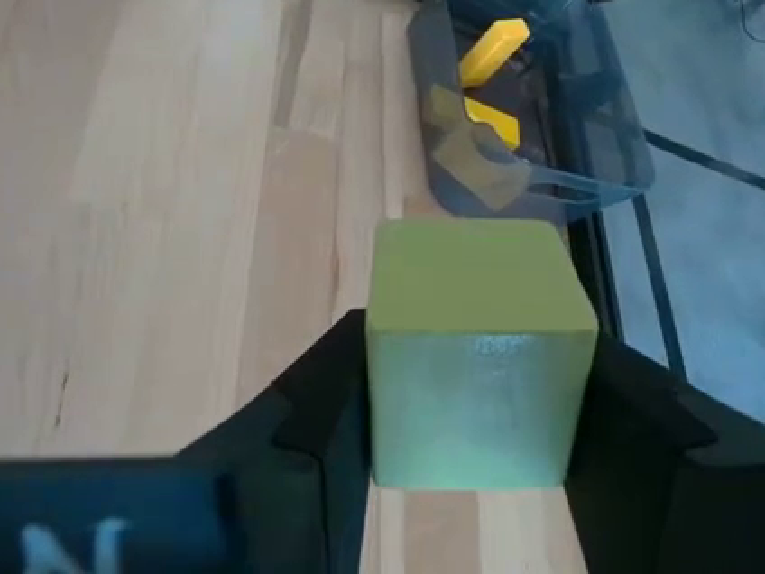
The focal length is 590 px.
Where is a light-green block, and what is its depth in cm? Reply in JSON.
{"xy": [482, 320], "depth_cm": 7.9}
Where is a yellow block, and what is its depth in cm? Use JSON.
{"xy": [506, 33], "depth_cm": 41.9}
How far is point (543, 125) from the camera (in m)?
0.49
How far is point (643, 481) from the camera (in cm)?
6.7
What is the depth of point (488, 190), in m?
0.39
